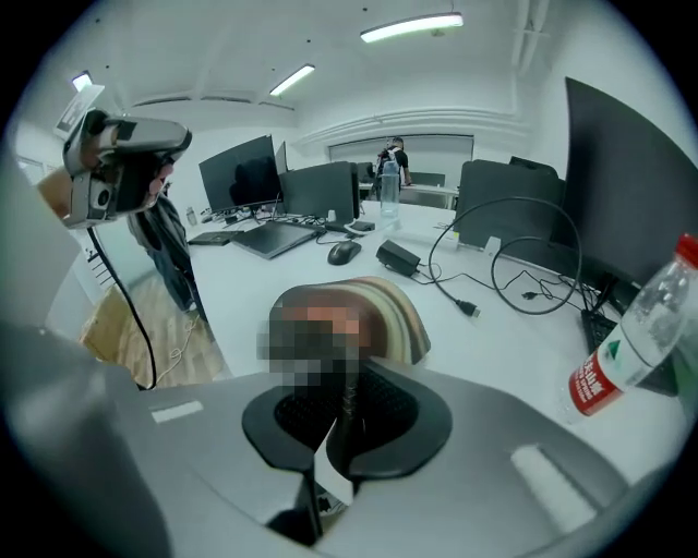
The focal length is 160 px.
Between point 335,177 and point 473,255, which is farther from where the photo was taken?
point 335,177

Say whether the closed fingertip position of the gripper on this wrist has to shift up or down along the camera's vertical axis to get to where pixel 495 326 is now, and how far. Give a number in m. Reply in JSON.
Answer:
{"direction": "down", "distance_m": 0.029}

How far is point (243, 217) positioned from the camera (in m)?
1.00

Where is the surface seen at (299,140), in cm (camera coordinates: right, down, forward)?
(-139.4, -365.9, 360.3)

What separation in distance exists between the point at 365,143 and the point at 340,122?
789mm

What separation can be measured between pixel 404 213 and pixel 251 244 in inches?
29.17

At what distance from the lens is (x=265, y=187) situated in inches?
30.64

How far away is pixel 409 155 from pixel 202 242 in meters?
3.77

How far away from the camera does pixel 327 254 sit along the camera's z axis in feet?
1.48

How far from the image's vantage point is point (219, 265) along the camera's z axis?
1.465 ft

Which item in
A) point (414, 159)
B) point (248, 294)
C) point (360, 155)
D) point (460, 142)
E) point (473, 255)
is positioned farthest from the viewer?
point (360, 155)

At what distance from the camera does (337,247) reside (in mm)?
403

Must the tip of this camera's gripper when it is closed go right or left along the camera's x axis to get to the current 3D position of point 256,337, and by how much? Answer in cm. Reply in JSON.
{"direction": "left", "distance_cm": 13.8}

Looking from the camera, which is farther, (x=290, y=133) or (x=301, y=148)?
(x=301, y=148)

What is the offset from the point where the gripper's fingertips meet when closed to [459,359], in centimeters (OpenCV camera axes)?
(14.7, 5.5, 6.9)

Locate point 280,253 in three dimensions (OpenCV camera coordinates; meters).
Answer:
(-0.214, -0.066, 0.477)

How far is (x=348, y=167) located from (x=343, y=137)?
4.07 metres

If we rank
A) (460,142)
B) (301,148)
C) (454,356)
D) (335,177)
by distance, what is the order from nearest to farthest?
(454,356) < (335,177) < (460,142) < (301,148)

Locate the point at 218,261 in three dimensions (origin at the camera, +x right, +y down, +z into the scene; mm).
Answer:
(-453, -48, 474)

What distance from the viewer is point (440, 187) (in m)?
2.50

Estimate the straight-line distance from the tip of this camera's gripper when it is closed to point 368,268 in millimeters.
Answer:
282

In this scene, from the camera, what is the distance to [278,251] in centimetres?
45.5

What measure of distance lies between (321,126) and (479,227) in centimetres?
476.2

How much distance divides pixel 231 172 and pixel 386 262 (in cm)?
102.7

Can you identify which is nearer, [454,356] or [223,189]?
[454,356]

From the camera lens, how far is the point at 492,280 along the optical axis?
276mm

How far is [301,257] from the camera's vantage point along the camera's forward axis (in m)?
0.44
